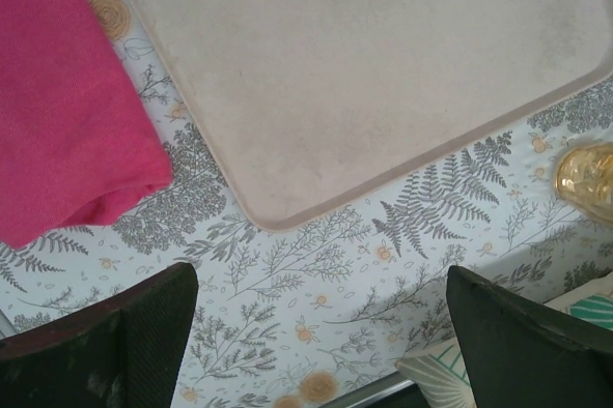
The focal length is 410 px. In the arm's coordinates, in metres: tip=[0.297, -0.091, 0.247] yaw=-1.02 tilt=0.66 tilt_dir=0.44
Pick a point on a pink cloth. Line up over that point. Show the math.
Pink cloth: pixel (61, 96)
Spot straight below the gripper: (301, 187)
Gap right in the image ~ -0.187 m
Gap up in the image ~ 0.080 m
Image right, in the arm's axes = (cos(yaw), sin(yaw)) = (cos(-1.02), sin(-1.02)) = (0.523, -0.852)
Image up, in the arm's axes = (-sin(yaw), cos(yaw)) = (0.852, 0.523)
Move = gap right * image right + gap up * image up = -0.187 * (0.523, -0.852) + 0.080 * (0.852, 0.523) = (-0.030, 0.201) m
Goal = tip + move = (0.297, -0.091) + (-0.030, 0.201) = (0.267, 0.110) m
Length of the move = sqrt((-0.030)**2 + 0.201**2) = 0.203 m
Already lined up (within 0.02 m)? 0.203 >= 0.02, so no
